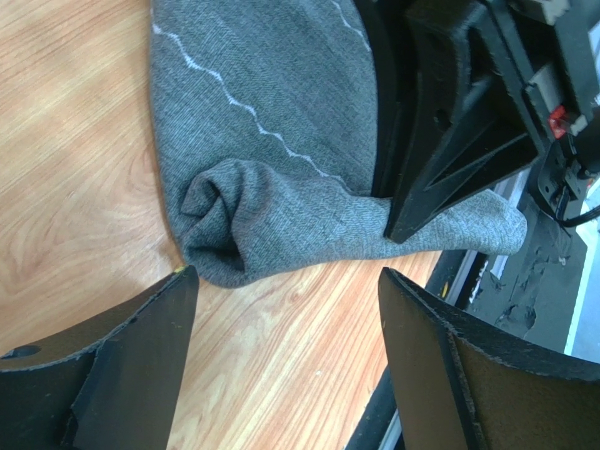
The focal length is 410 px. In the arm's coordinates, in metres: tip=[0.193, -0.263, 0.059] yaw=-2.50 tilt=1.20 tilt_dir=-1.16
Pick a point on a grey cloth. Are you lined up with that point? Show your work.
Grey cloth: pixel (262, 74)
Where the gripper would land, going straight down: (240, 290)
Error right in the picture ≈ 0.009 m
Error up in the picture ≈ 0.119 m
Picture right, in the arm's axes = (cos(yaw), sin(yaw)) = (cos(-2.50), sin(-2.50)) = (-0.801, -0.598)
Picture up, in the arm's axes = (-sin(yaw), cos(yaw)) = (0.598, -0.801)
Move = error right * picture right + error up * picture up = 0.009 * (-0.801, -0.598) + 0.119 * (0.598, -0.801) = (0.064, -0.101) m
New position = tip + move = (0.193, -0.263) + (0.064, -0.101) = (0.257, -0.364) m
Length of the move = sqrt(0.064^2 + (-0.101)^2) = 0.120 m
Lined up (within 0.02 m)? 0.120 >= 0.02, so no
